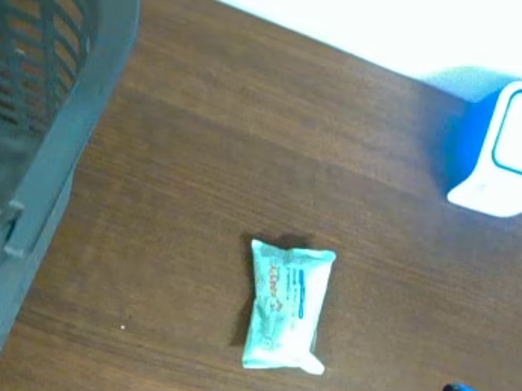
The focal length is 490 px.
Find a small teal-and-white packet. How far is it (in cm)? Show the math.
Location: (293, 270)
Endpoints: (283, 366), (294, 249)
Size in the image = √((294 - 283)² + (366 - 249)²) = 118 px
True size ≈ 11.8 cm
Depth = focal length × true size / size in the image = 490 × 11.8 / 118 = 49.0 cm
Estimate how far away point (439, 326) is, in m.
0.54
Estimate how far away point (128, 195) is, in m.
0.50
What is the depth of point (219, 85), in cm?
55.0
